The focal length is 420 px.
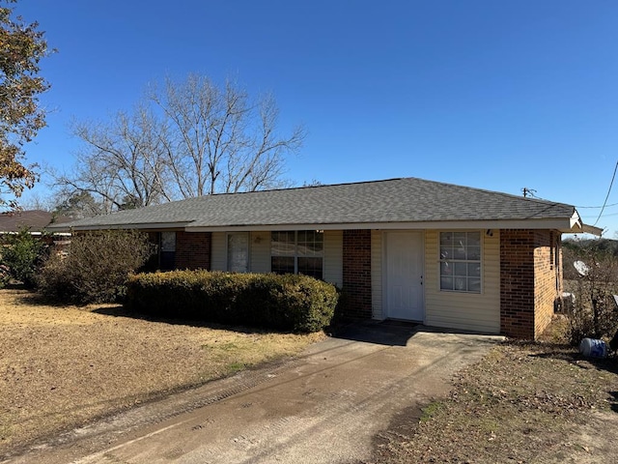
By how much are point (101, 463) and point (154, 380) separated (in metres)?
2.36

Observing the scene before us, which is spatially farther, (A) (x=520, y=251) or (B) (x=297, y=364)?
(A) (x=520, y=251)

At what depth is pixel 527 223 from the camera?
8.09 meters

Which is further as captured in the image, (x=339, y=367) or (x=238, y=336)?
(x=238, y=336)

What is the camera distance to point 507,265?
904 centimetres

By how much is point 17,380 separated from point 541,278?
10.2 m

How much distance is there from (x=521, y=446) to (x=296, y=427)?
2.21 m

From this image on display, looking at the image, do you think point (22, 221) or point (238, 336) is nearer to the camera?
point (238, 336)

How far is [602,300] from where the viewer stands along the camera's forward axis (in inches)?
324

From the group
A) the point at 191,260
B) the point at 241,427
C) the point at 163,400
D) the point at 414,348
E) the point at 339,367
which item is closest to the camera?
the point at 241,427

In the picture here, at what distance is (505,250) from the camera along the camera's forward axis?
908 centimetres

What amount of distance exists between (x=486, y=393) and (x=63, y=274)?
12130mm

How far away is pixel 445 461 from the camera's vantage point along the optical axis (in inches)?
147

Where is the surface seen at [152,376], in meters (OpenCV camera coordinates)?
(-2.27, 2.09, 6.11)

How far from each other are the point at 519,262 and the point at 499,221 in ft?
3.96

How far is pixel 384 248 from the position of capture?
10.7 m

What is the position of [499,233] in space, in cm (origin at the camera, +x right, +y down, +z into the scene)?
(414, 3, 916)

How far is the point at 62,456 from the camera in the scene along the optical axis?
12.3 feet

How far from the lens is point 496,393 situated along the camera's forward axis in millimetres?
5516

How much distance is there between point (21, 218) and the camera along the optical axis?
1121 inches

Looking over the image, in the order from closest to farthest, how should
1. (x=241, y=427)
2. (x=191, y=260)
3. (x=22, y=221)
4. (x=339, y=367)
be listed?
(x=241, y=427) < (x=339, y=367) < (x=191, y=260) < (x=22, y=221)

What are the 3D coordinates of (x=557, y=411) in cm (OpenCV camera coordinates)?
(292, 210, 495)

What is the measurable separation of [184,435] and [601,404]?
16.2ft
